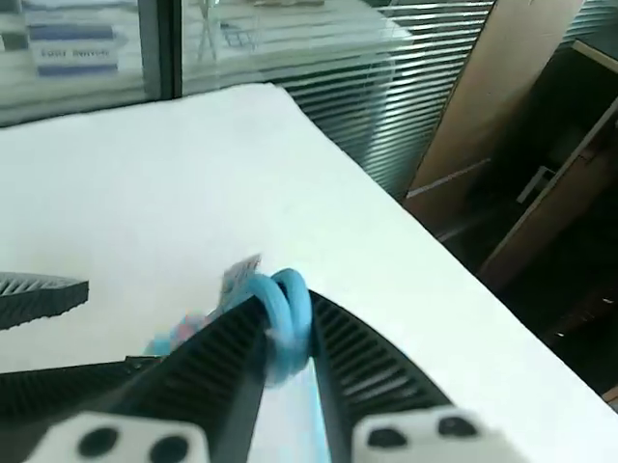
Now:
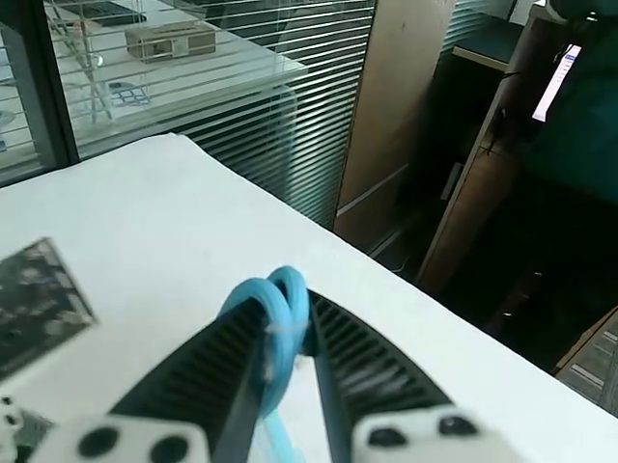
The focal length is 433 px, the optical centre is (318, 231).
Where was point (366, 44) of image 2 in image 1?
[483, 22]
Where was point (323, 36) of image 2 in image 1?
[438, 6]
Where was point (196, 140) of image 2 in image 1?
[292, 94]
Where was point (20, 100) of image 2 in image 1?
[139, 27]
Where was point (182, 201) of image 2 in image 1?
[269, 153]
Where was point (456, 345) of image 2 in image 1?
[519, 356]
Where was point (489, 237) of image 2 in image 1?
[565, 252]
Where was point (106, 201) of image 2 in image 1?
[200, 139]
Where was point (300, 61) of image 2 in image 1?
[409, 30]
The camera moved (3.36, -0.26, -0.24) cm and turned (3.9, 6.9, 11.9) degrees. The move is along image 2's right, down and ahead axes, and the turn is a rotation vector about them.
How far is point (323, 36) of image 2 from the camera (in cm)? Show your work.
Match in image 1: (438, 6)
Lens distortion: small
With the camera's turn undone = (438, 6) rotated by (-3.9, -6.9, -11.9) degrees = (338, 32)
Shift in x = 338 - 323 = 15 px
Pixels from centre = 338 - 318 = 20 px
Depth = (focal length × move right - pixels from centre × move ahead) / shift = (433 × 3.36 - 20 × (-0.24)) / 15 = (1454.88 - (-4.8)) / 15 = 1459.68 / 15 = 97.3 cm
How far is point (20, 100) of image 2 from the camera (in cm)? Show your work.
Match in image 1: (139, 27)
Lens distortion: small
With the camera's turn undone = (139, 27) rotated by (-3.9, -6.9, -11.9) degrees = (43, 98)
Shift in x = 43 - 20 = 23 px
Pixels from centre = 43 - 318 = -275 px
Depth = (focal length × move right - pixels from centre × move ahead) / shift = (433 × 3.36 - (-275) × (-0.24)) / 23 = (1454.88 - 66) / 23 = 1388.88 / 23 = 60.4 cm
